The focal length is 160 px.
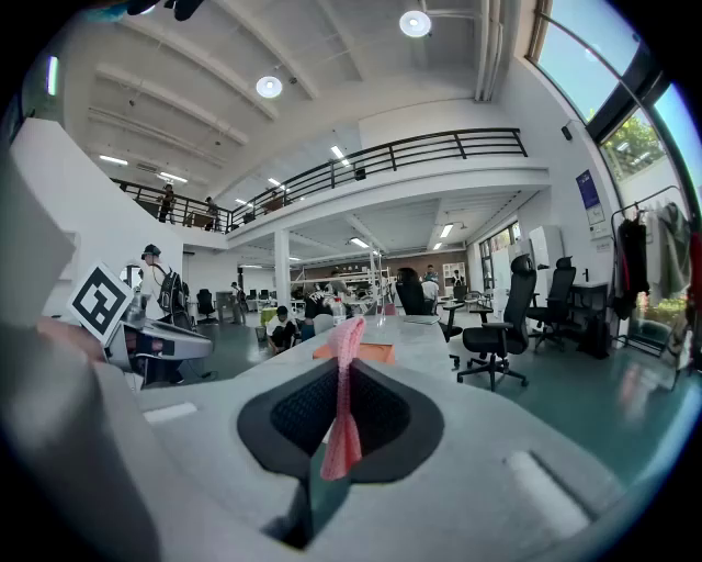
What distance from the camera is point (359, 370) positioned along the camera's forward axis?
0.09 metres

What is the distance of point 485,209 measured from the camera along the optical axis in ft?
9.88

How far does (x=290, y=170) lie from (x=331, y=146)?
47.80 inches

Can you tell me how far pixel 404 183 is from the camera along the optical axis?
8.087 ft

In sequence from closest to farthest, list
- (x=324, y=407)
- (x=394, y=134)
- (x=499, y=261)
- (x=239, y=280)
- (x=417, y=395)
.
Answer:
(x=417, y=395), (x=324, y=407), (x=394, y=134), (x=499, y=261), (x=239, y=280)

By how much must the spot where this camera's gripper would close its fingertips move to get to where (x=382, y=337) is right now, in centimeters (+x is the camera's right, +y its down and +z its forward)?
(19.0, 26.7, 72.0)

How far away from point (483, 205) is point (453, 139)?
1.56m

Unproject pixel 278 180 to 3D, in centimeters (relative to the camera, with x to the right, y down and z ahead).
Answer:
(-184.0, -255.3, 388.7)

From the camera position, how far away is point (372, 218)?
3.82 m

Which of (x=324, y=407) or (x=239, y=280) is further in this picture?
(x=239, y=280)

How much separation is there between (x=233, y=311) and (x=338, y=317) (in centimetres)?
509.1

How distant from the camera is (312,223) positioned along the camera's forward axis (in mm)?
3362

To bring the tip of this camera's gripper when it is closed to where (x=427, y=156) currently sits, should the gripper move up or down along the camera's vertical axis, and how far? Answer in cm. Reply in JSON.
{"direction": "up", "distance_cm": 221.7}

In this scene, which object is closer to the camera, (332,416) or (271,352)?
(332,416)

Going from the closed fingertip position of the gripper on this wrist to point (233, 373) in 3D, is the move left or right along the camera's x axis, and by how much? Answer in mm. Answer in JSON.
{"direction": "left", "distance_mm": 1410}

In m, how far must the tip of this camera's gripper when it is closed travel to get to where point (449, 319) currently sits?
1.77

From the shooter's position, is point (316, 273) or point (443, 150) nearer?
point (443, 150)

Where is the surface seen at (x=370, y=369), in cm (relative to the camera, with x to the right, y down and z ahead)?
(1.3, 5.4, 8.9)

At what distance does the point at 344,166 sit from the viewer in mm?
3053

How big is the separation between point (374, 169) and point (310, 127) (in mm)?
1902

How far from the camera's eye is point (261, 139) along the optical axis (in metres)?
3.15

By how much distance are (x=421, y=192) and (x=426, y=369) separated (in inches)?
105.21

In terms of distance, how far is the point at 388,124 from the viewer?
2.71 m

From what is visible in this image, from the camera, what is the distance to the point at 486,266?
4.19 m

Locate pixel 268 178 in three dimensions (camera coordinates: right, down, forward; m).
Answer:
(-2.114, -2.625, 3.832)

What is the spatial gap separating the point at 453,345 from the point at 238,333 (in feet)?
14.17

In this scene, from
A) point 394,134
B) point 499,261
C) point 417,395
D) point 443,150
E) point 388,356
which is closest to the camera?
point 417,395
